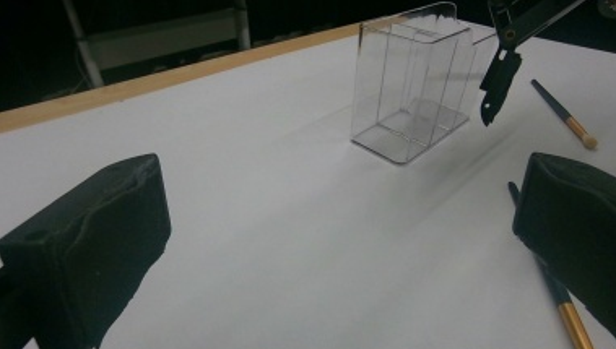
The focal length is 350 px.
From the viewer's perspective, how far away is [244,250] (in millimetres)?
224

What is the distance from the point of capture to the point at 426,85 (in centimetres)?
25.6

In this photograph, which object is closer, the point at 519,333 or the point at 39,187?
the point at 519,333

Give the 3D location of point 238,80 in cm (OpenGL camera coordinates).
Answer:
(-8.4, 11.4, -43.2)

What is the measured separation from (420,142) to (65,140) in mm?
316

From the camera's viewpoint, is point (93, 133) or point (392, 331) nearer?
point (392, 331)

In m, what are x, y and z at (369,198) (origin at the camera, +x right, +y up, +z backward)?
(0.046, -0.018, -0.263)

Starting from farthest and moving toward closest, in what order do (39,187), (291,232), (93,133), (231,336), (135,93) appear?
(135,93) → (93,133) → (39,187) → (291,232) → (231,336)

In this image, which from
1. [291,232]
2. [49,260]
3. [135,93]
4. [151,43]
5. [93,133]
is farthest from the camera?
[151,43]

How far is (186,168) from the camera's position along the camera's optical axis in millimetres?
293

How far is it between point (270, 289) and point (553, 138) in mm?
305

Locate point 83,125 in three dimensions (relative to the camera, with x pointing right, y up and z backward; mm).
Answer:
(-217, 47, -345)

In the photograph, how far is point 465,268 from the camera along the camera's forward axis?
0.213 metres

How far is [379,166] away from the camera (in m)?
0.296

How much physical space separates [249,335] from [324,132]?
0.206m

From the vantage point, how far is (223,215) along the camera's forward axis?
0.820 ft

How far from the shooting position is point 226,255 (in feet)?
0.725

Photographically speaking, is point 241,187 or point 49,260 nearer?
point 49,260

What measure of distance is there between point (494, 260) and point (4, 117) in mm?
497

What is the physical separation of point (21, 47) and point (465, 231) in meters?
1.748

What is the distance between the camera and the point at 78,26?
138.9cm

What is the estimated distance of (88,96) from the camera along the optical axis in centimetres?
43.9

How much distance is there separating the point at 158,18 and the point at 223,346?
1719 millimetres
